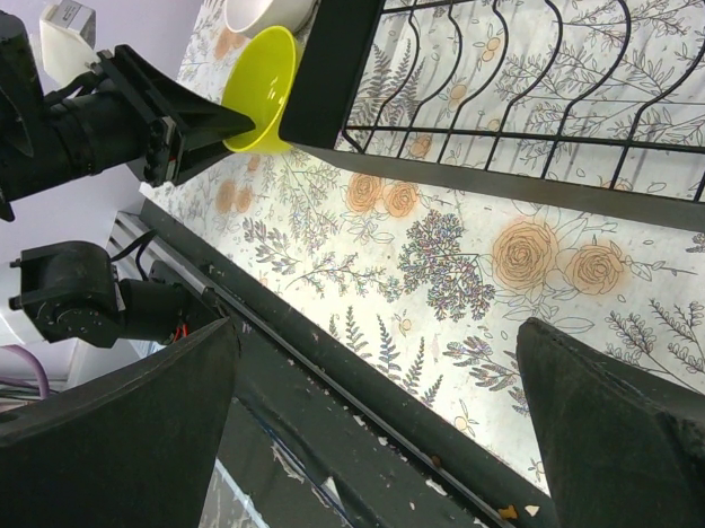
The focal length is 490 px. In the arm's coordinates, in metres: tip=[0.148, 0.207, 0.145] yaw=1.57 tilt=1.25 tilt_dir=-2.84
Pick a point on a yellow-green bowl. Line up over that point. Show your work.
Yellow-green bowl: at (263, 72)
Going straight down, the gripper lands at: (568, 356)
Gap right in the picture ≈ -0.225 m
Gap up in the picture ≈ 0.260 m
Picture right, in the arm's axes = (cos(yaw), sin(yaw)) = (cos(1.57), sin(1.57)) = (0.001, 1.000)
Picture up, in the arm's axes = (-sin(yaw), cos(yaw)) = (-1.000, 0.001)
Move = gap right × picture right + gap up × picture up = -0.225 × (0.001, 1.000) + 0.260 × (-1.000, 0.001) = (-0.260, -0.225) m
Target = tip + move = (0.148, 0.207) + (-0.260, -0.225) = (-0.112, -0.018) m
Length of the move = √((-0.260)² + (-0.225)²) = 0.344 m
Already lined up (within 0.02 m)? 0.344 ≥ 0.02, so no
